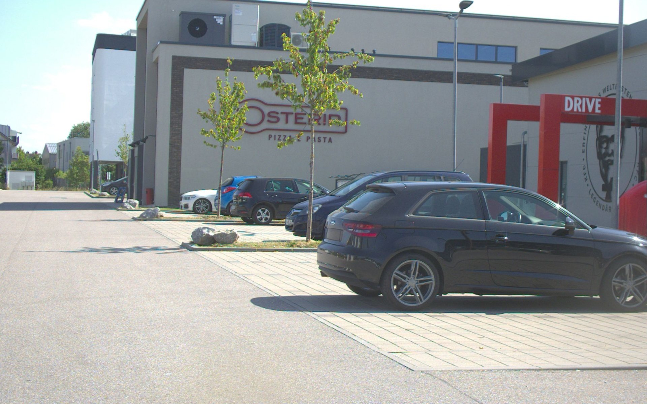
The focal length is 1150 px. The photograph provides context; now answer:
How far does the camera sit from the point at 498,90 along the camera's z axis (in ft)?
169

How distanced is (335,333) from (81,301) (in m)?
4.03

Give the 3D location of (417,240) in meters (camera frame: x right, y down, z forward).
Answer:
(1.04, 0.46, 12.47)

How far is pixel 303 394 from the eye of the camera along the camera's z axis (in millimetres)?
7813

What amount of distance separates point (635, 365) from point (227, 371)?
3254mm

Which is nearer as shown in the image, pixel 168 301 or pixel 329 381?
pixel 329 381

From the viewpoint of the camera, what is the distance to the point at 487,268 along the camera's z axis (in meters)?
12.5

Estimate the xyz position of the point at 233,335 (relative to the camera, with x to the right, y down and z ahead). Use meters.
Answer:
(-0.82, 1.27, 10.72)

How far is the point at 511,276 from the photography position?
12.7 meters

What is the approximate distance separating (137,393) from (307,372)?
4.45 ft

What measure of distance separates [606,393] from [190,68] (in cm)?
4166

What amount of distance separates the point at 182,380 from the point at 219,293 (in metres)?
6.07

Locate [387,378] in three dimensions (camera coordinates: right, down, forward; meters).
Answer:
(0.48, 1.30, 8.36)

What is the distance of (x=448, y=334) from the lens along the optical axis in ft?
36.2

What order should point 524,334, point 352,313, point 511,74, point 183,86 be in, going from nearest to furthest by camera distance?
point 524,334
point 352,313
point 183,86
point 511,74

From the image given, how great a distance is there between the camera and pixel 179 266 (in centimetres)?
1841

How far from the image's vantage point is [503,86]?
51.6m

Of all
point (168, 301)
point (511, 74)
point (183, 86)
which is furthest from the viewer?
point (511, 74)

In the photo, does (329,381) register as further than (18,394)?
Yes

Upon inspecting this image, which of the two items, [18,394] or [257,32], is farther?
[257,32]

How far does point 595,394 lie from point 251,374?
250 centimetres

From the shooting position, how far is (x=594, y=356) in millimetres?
9860

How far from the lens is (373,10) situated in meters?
53.8
